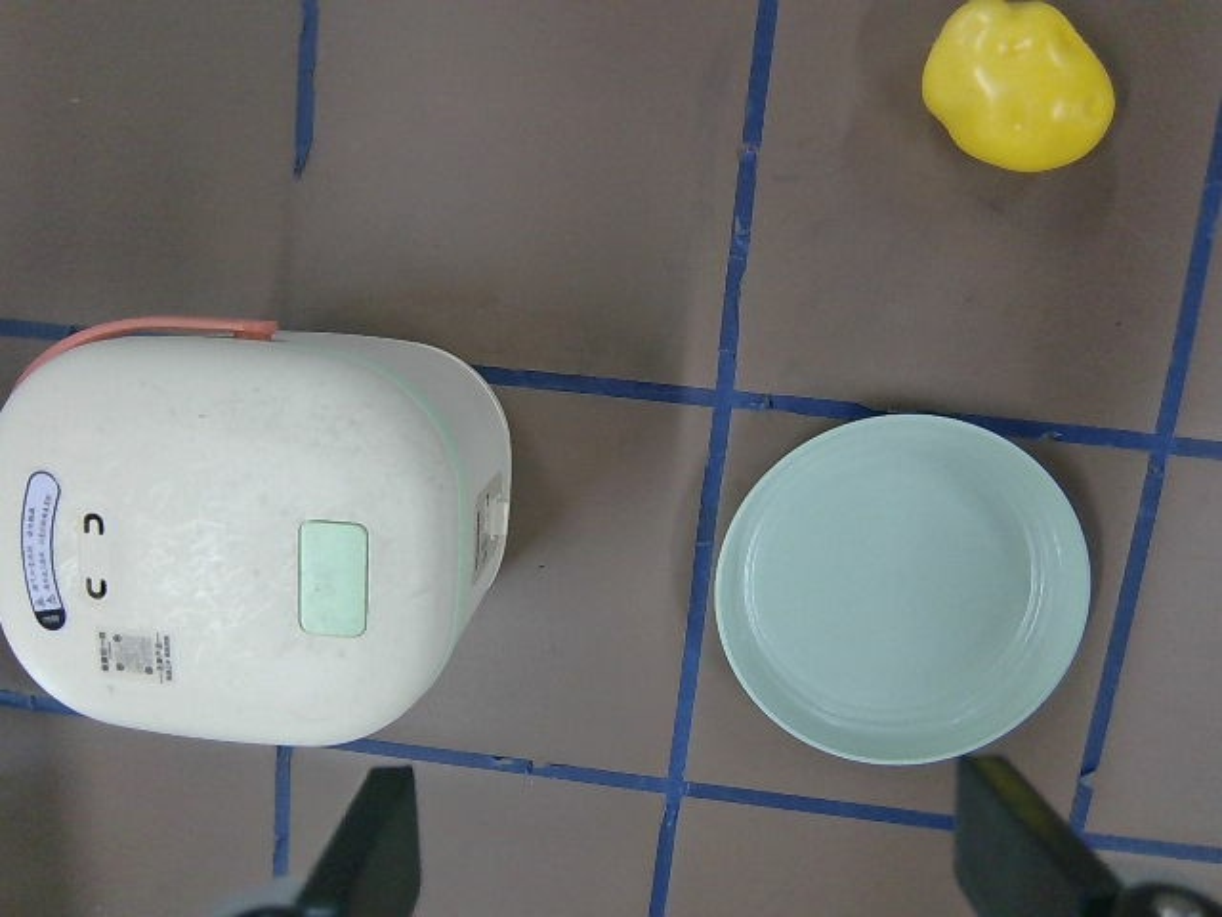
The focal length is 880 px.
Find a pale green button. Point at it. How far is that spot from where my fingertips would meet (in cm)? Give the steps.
Where the fingertips would meet: at (681, 785), depth: about 16.0 cm
Pale green button: at (333, 549), depth: about 33.5 cm
Ahead = object depth - fingertip depth = 33.5 - 16.0 = 17.5 cm
Right of the fingertips: about -12.0 cm
Down from the fingertips: about -2.4 cm
Straight-line distance = sqrt(ahead^2 + right^2 + down^2) = sqrt(17.5^2 + (-12.0)^2 + (-2.4)^2) = 21.4 cm
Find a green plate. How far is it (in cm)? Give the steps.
Pixel: (902, 600)
Edges: (715, 589), (1089, 589)
Span in the image = 1089 - 715 = 374 px
Real span: about 20.3 cm
Depth = focal length * real span / span in the image = 880 * 20.3 / 374 = 47.8 cm
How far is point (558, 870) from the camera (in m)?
0.56
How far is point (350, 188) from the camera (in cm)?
49.0
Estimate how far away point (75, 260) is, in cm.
50.9
